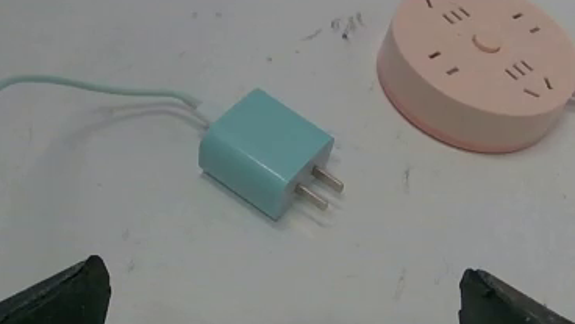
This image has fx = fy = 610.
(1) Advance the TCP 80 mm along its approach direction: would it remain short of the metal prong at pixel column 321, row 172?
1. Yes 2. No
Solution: 1
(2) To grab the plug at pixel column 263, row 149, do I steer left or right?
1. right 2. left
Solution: 2
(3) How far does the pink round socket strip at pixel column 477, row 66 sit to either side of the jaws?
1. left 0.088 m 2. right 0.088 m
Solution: 2
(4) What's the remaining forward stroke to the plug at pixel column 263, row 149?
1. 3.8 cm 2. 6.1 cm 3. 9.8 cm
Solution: 3
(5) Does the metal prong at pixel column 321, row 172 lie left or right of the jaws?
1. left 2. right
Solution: 2
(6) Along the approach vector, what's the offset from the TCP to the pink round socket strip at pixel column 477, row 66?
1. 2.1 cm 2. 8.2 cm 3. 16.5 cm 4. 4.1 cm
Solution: 3
